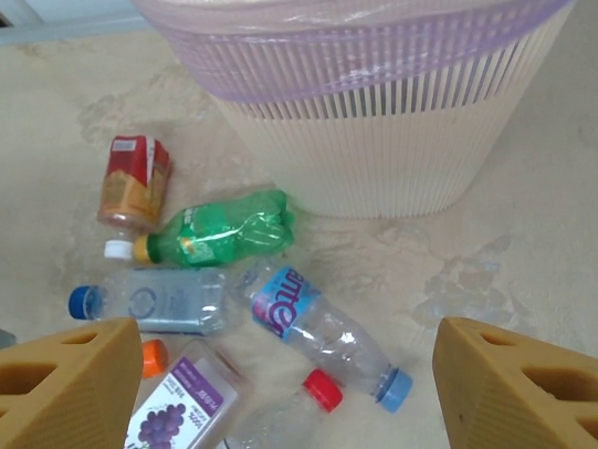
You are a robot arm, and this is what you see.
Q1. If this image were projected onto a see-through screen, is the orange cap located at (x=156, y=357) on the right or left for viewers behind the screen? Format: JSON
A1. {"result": "right"}

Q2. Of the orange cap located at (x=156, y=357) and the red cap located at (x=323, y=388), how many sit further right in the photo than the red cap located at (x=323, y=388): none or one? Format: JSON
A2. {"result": "none"}

